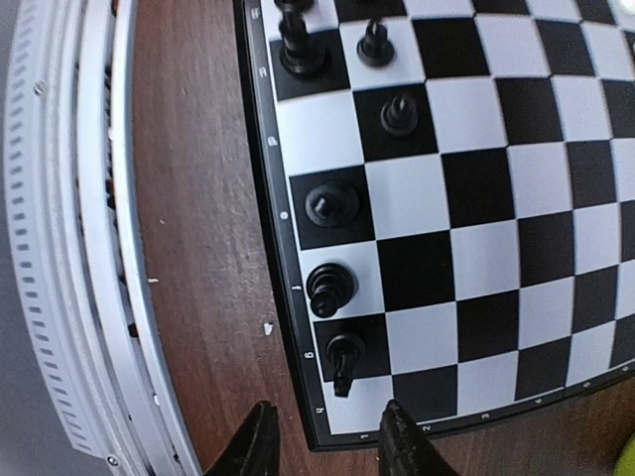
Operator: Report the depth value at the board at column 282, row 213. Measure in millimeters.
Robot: 139
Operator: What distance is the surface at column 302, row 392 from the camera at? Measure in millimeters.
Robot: 149
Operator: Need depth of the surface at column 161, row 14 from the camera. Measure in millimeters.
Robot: 150
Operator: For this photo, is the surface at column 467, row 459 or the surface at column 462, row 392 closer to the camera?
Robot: surface at column 462, row 392
